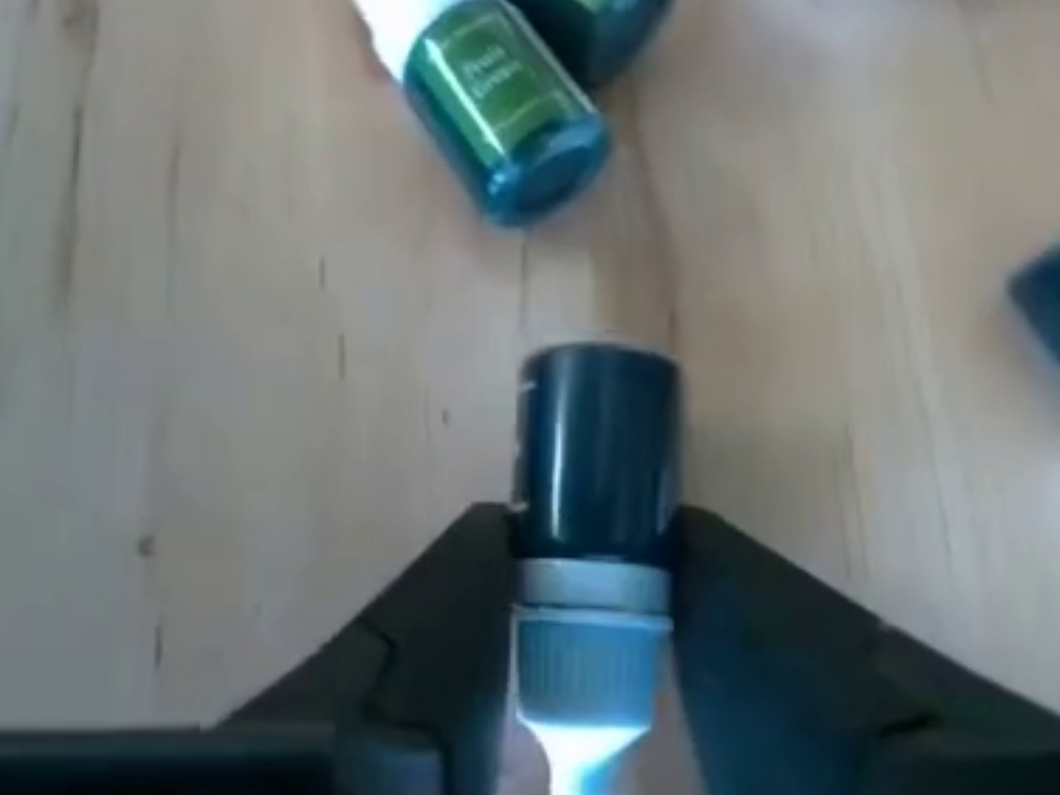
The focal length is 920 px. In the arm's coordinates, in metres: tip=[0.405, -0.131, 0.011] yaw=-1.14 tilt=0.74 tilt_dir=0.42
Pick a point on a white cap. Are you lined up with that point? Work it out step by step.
White cap: at (590, 669)
Going straight down, the gripper lands at: (606, 555)
Offset right in the image ≈ -0.003 m
Offset up in the image ≈ -0.014 m
Image right, in the arm's axes = (cos(yaw), sin(yaw)) = (cos(-1.14), sin(-1.14)) = (0.418, -0.909)
Image up, in the arm's axes = (-sin(yaw), cos(yaw)) = (0.909, 0.418)
Move = offset right × image right + offset up × image up = -0.003 × (0.418, -0.909) + (-0.014) × (0.909, 0.418) = (-0.014, -0.003) m
Goal = tip + move = (0.405, -0.131) + (-0.014, -0.003) = (0.391, -0.134) m
Distance to move = √((-0.014)² + (-0.003)²) = 0.014 m
Lined up (within 0.02 m)? 0.014 < 0.02, so yes
